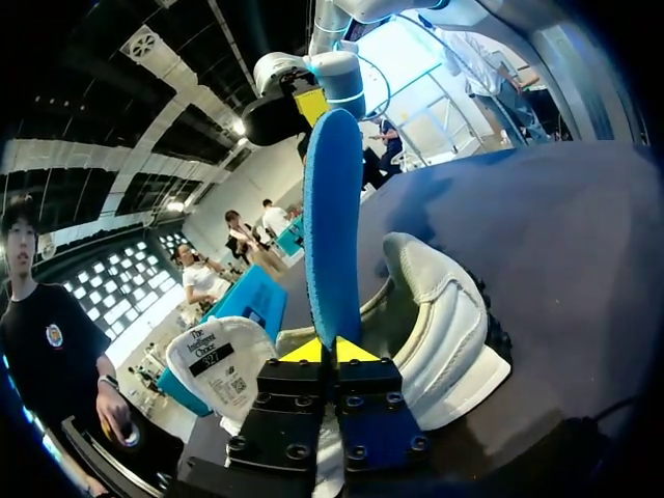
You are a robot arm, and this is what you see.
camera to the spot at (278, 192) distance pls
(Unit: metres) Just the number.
6.879
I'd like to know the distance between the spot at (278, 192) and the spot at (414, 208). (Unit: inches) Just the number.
273.8
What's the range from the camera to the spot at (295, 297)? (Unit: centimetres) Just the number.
59.4
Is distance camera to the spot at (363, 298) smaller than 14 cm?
no
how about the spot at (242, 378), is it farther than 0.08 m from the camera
yes
